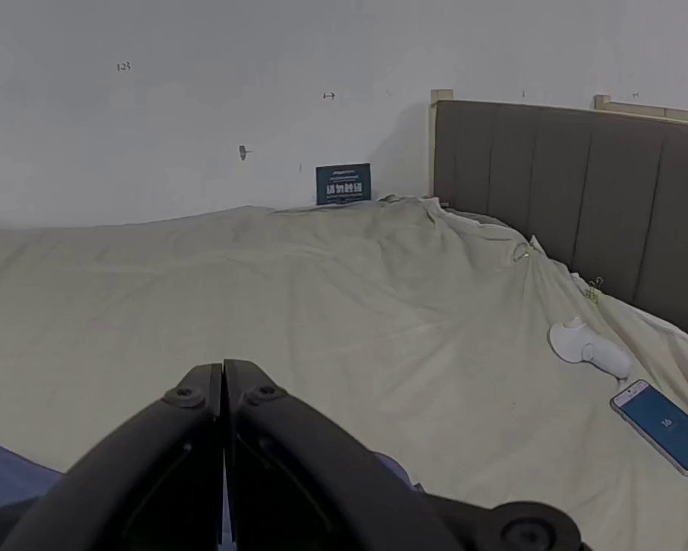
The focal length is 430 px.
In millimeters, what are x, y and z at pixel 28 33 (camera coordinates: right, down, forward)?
(-915, -697, 860)

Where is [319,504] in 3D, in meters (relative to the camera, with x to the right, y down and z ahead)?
(-0.002, 0.039, 0.068)

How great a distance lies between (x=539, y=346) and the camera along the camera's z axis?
1.900ft

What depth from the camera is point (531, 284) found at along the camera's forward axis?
72.0 centimetres

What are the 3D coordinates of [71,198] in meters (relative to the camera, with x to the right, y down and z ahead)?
(-0.832, -0.212, 1.103)

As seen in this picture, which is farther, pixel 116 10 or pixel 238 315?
pixel 116 10

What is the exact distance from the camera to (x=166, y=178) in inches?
45.93

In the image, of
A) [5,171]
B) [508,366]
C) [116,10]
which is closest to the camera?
[508,366]

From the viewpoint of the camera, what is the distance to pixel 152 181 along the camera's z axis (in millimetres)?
1158

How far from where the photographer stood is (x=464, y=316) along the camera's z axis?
0.659m

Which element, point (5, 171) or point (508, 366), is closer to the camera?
point (508, 366)

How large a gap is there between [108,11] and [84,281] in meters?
0.815

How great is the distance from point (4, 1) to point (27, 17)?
0.108m

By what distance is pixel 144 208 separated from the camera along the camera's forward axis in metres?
1.182

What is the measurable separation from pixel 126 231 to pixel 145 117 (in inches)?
13.85

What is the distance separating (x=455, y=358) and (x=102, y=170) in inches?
43.36

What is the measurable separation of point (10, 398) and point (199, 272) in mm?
451

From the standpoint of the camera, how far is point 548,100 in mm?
1449

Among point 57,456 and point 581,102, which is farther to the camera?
point 581,102

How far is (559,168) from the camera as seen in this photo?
0.748 meters

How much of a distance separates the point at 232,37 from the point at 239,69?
100 mm

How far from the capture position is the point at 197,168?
118.2 centimetres

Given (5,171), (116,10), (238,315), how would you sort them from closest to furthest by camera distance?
1. (238,315)
2. (116,10)
3. (5,171)
